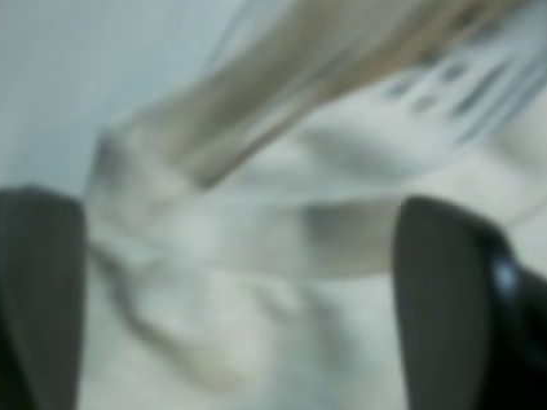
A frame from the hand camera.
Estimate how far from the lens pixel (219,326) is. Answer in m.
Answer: 0.168 meters.
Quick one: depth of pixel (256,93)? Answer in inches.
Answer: 6.9 inches.
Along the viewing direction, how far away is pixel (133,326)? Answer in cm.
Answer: 16.7 centimeters.
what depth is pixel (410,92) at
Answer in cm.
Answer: 18.0 centimeters.
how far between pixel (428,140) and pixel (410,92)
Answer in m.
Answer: 0.015 meters.
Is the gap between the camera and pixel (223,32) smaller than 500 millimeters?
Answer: Yes.
